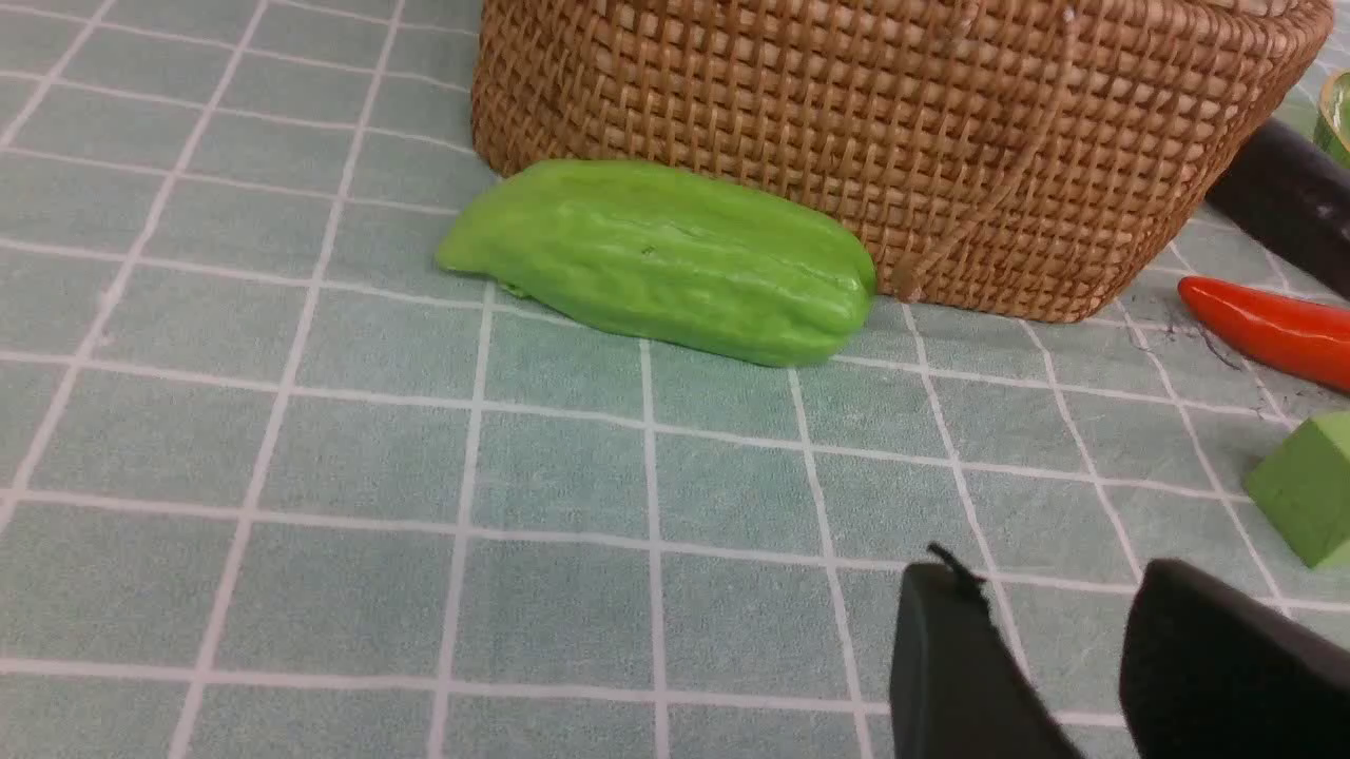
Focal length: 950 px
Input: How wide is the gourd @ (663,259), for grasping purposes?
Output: The gourd @ (663,259) measures 5.1 cm across.
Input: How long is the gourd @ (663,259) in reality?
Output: The true length of the gourd @ (663,259), not its pixel size, is 12.1 cm.
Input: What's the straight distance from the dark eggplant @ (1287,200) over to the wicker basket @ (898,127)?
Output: From the dark eggplant @ (1287,200) to the wicker basket @ (898,127) it is 24.5 cm.
